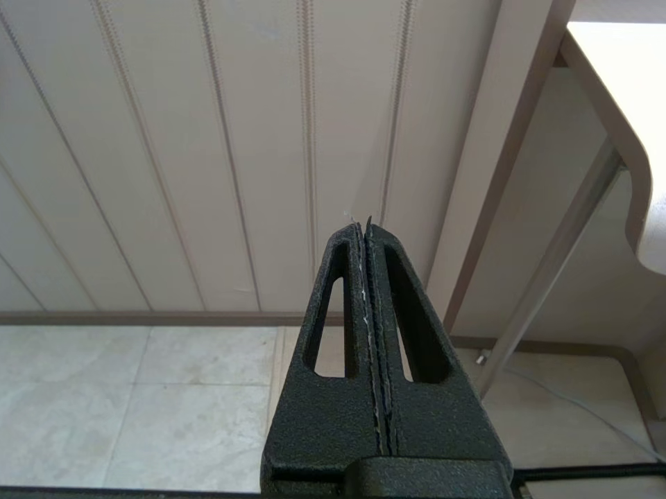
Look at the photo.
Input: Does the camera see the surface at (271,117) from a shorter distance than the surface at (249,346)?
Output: Yes.
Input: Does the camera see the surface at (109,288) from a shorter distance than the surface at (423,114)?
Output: No.
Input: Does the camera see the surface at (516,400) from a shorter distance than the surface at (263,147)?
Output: No.
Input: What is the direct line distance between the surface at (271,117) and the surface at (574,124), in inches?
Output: 15.6
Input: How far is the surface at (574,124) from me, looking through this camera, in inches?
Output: 23.4
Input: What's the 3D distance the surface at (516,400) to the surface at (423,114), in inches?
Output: 24.0
